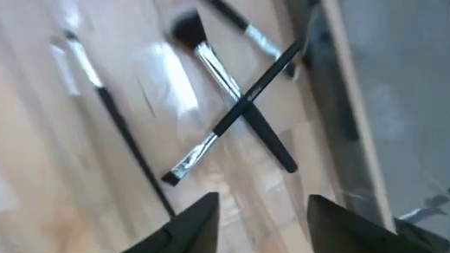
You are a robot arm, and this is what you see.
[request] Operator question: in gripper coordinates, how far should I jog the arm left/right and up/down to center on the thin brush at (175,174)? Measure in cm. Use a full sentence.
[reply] In gripper coordinates, pointing the fingers straight at the thin brush at (175,174) calls for a shift of 5.7 centimetres left and 3.0 centimetres down.
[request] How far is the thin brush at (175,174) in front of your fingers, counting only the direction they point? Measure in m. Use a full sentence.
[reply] Ignoring sideways offset, the thin brush at (175,174) is ahead of the fingertips along the gripper's pointing direction by 0.096 metres.
